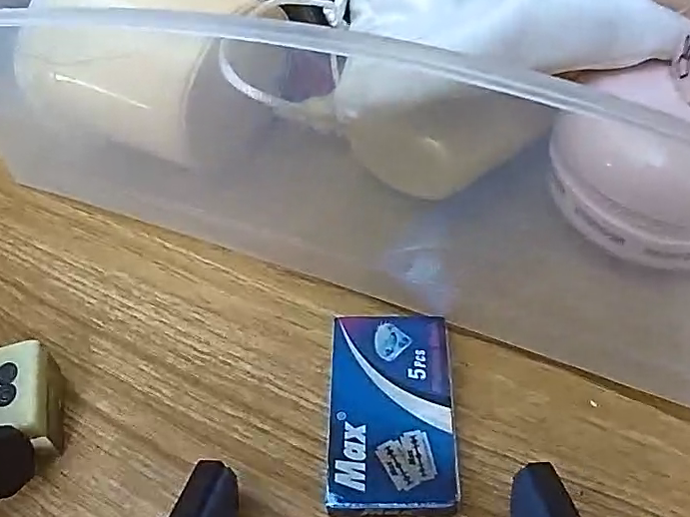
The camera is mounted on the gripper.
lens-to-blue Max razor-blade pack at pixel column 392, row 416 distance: 131 mm.
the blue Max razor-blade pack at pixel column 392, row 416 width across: 27 mm.
